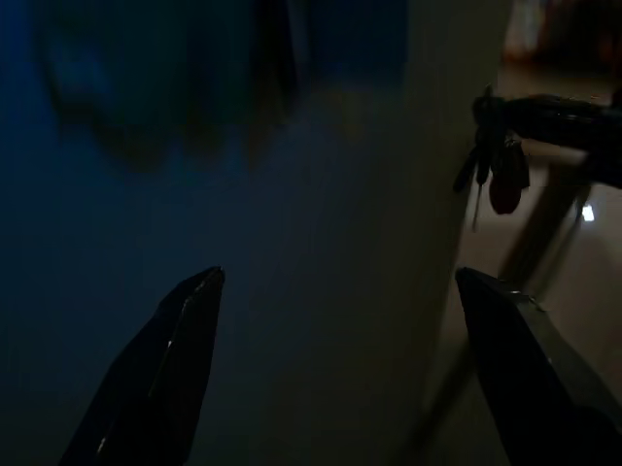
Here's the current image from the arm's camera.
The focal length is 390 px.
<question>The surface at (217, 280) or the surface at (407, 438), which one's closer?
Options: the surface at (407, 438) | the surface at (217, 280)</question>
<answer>the surface at (217, 280)</answer>
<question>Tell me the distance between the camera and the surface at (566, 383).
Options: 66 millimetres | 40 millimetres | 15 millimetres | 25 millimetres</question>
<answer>66 millimetres</answer>
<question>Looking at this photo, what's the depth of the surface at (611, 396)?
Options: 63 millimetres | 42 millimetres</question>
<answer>63 millimetres</answer>
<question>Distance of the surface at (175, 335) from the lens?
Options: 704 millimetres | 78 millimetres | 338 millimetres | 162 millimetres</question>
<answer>78 millimetres</answer>
